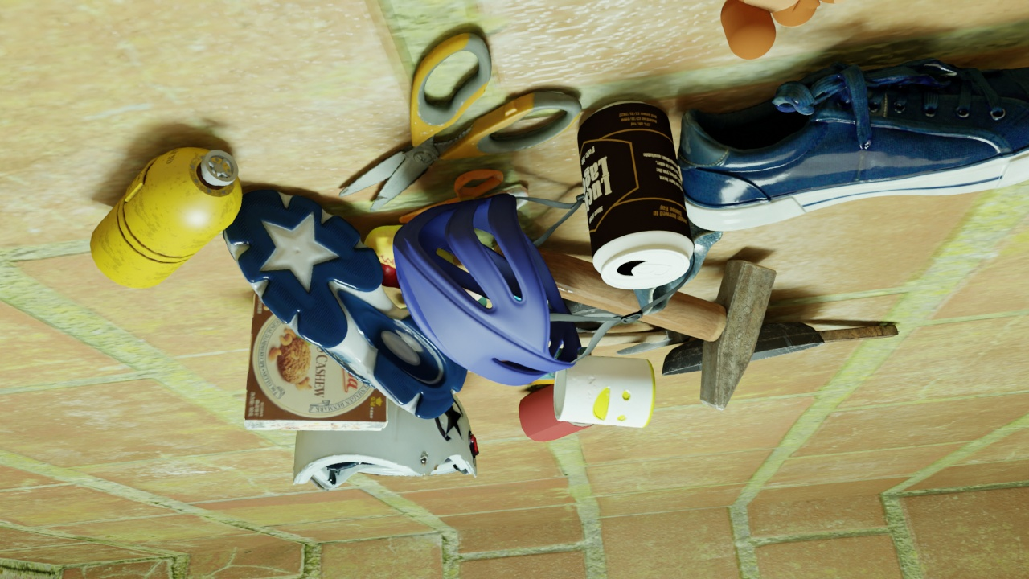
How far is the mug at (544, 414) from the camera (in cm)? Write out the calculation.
Edge pixels: (519, 404), (588, 426)
Physical size parallel to the image plane ≈ 11.4 cm
Size in pixels = √((588 - 519)² + (426 - 404)²) = 72 px
Focal length ≈ 740 px
Depth = focal length × physical size / size in pixels = 740 × 11.4 / 72 = 117.2 cm
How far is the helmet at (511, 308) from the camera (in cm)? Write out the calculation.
Edge pixels: (441, 205), (527, 384)
Physical size parallel to the image plane ≈ 16.4 cm
Size in pixels = √((527 - 441)² + (384 - 205)²) = 199 px
Depth = focal length × physical size / size in pixels = 740 × 16.4 / 199 = 61.0 cm
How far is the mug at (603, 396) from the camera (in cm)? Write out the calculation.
Edge pixels: (553, 391), (655, 391)
Physical size parallel to the image plane ≈ 12.2 cm
Size in pixels = 655 - 553 = 102 px
Depth = focal length × physical size / size in pixels = 740 × 12.2 / 102 = 88.5 cm
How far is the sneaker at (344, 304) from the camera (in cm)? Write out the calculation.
Edge pixels: (243, 195), (451, 404)
Physical size parallel to the image plane ≈ 27.7 cm
Size in pixels = √((451 - 243)² + (404 - 195)²) = 295 px
Depth = focal length × physical size / size in pixels = 740 × 27.7 / 295 = 69.5 cm
